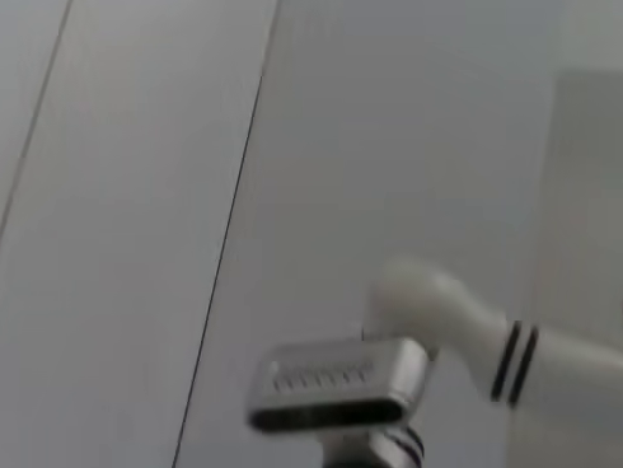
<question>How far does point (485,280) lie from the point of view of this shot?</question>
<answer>Somewhere near 0.919 m.</answer>
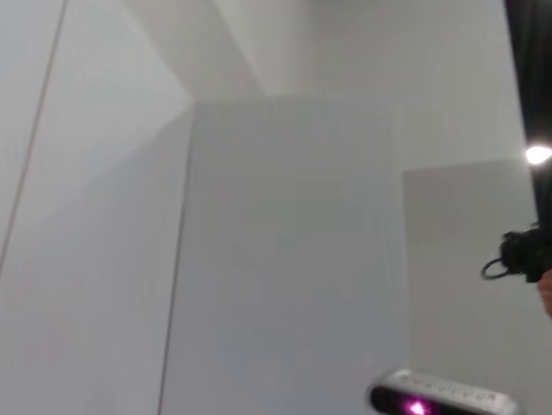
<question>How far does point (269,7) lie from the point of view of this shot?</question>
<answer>Somewhere near 1.837 m.</answer>
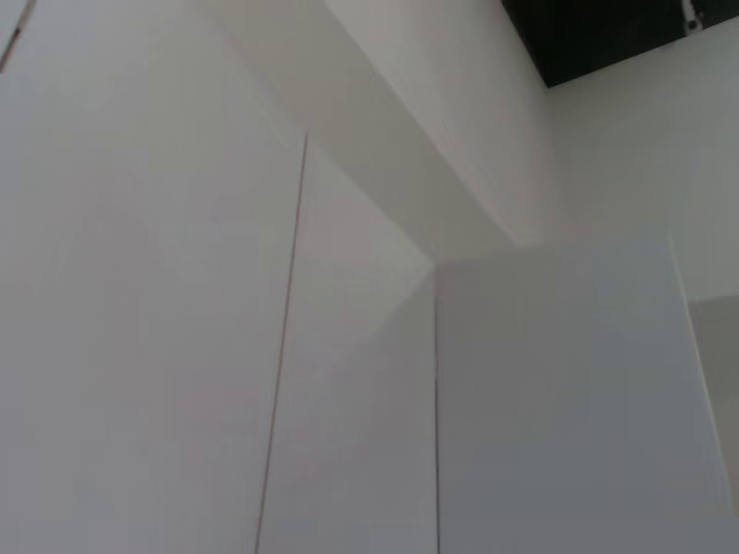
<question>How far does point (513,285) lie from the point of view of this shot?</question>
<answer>Somewhere near 1.157 m.</answer>
